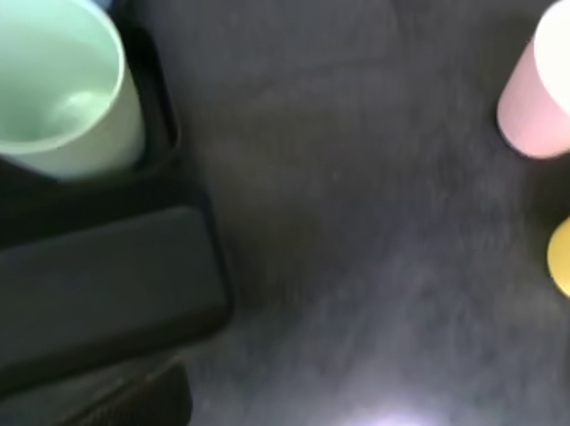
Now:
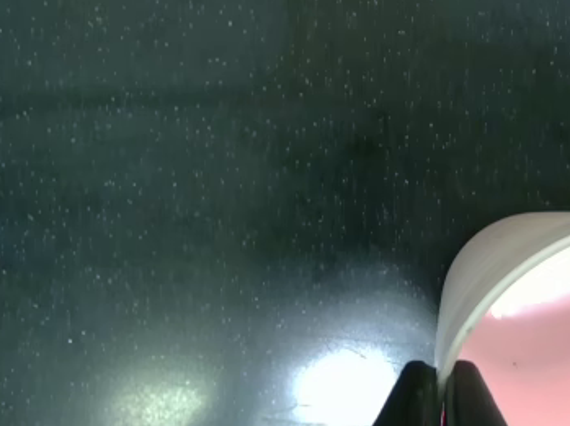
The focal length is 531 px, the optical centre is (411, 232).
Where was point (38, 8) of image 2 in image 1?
[303, 43]
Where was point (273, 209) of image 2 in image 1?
[414, 109]
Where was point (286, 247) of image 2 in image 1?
[424, 125]
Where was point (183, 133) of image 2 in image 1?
[369, 82]
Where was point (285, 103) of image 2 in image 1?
[408, 65]
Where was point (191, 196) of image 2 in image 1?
[378, 108]
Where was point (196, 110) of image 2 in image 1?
[373, 73]
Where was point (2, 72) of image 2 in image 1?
[293, 69]
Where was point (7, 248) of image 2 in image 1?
[305, 141]
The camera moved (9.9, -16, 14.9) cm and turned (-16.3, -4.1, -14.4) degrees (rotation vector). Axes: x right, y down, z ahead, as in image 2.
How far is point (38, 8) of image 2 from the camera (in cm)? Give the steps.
Same point in image 1: (303, 43)
Lens distortion: small
Without the rotation = (303, 43) rotated by (16.3, 4.1, 14.4) degrees = (406, -169)
Disparity in x = 406 - 38 = 368 px
Pixels from centre = 406 - 411 = -5 px
Depth = (focal length · move right - pixels from centre · move ahead) / disparity = (531 · 9.9 - (-5) · 14.9) / 368 = (5256.9 - (-74.5)) / 368 = 5331.4 / 368 = 14.5 cm
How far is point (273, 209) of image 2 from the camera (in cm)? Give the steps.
Same point in image 1: (414, 109)
Lens distortion: small
Without the rotation = (414, 109) rotated by (16.3, 4.1, 14.4) degrees = (509, -55)
Disparity in y = -55 - 209 = -264 px
Pixels from centre = -55 - 232 = -287 px
Depth = (focal length · move down - pixels from centre · move ahead) / disparity = (531 · (-16) - (-287) · 14.9) / (-264) = (-8496 - (-4276.3)) / (-264) = -4219.7 / (-264) = 16.0 cm
